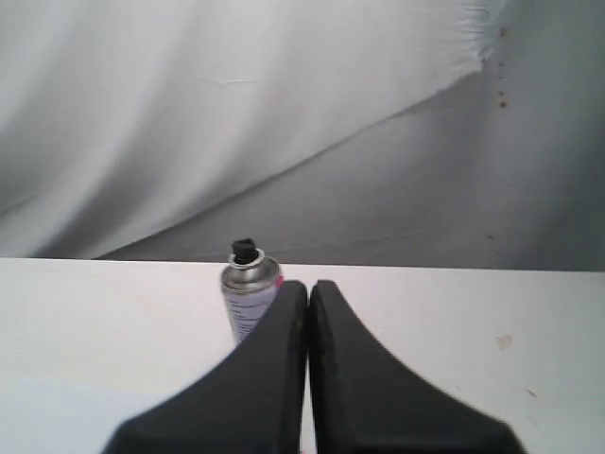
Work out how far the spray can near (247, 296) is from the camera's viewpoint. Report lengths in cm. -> 41.2 centimetres
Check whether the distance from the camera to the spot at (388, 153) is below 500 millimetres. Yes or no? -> No
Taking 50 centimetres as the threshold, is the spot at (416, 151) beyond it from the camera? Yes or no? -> Yes
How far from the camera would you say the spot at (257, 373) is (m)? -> 0.074 metres
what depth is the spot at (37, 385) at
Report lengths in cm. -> 52.0 centimetres
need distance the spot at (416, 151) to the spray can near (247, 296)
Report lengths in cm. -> 57.2 centimetres
